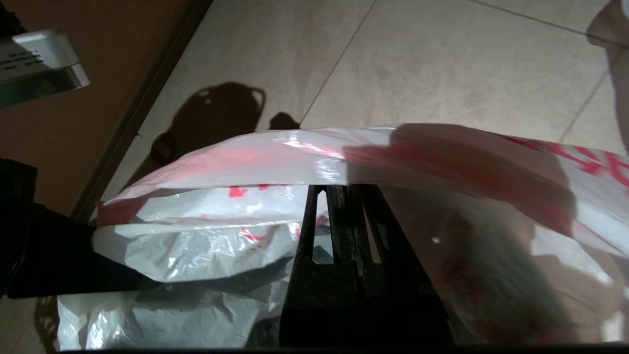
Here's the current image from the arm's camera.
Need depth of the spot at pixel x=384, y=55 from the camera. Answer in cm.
approximately 45.5cm
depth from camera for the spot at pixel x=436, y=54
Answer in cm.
approximately 42.8cm
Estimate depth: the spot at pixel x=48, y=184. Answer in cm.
approximately 55.4cm
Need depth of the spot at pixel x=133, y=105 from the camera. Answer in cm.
approximately 59.8cm
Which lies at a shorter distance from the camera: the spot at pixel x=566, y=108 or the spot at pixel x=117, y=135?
the spot at pixel x=566, y=108
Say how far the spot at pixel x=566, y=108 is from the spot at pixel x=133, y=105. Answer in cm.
approximately 68.1cm
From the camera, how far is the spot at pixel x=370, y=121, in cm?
approximately 44.8cm
